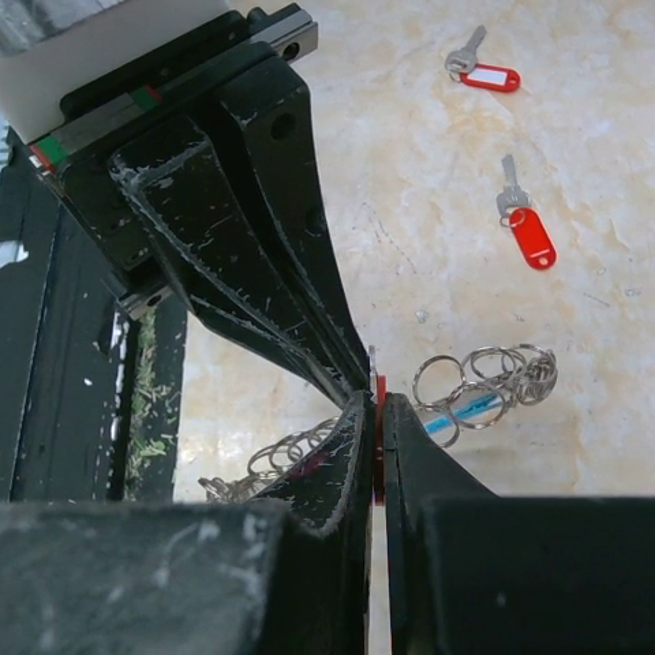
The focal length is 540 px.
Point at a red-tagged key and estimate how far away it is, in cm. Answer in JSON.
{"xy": [494, 78], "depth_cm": 41.9}
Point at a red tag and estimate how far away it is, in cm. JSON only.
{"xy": [532, 239], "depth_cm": 37.8}
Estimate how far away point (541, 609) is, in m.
0.030
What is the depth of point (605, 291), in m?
0.367
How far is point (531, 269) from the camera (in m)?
0.374
